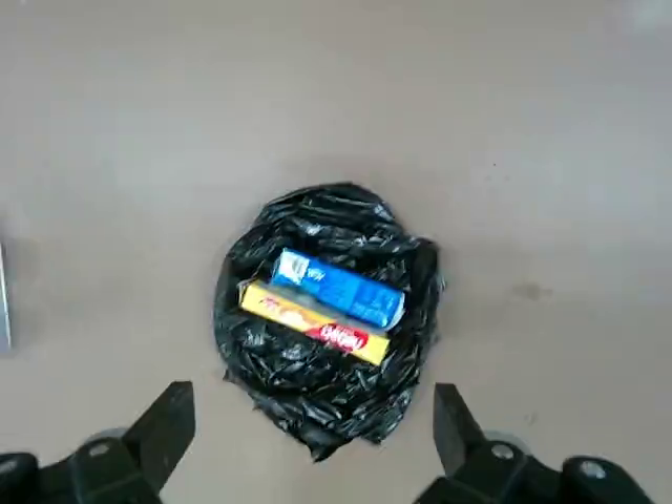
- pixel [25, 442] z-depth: 66.5 cm.
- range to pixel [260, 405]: 59.4 cm.
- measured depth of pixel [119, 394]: 65.0 cm.
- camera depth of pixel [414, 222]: 60.2 cm.
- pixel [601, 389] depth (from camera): 62.8 cm.
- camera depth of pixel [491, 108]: 57.7 cm.
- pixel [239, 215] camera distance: 60.7 cm.
